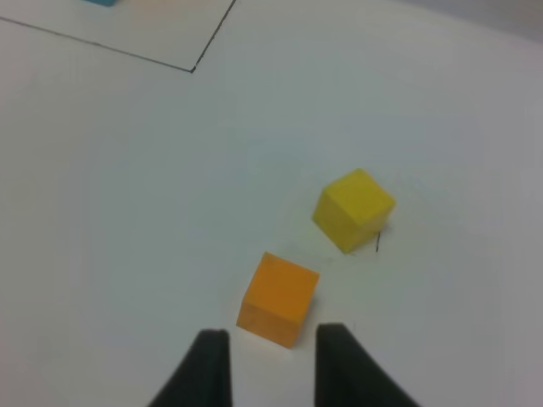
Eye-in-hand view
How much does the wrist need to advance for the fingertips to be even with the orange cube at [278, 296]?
It's 8.4 inches.

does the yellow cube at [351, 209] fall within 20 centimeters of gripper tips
nope

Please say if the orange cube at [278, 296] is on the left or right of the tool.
I'm going with right.

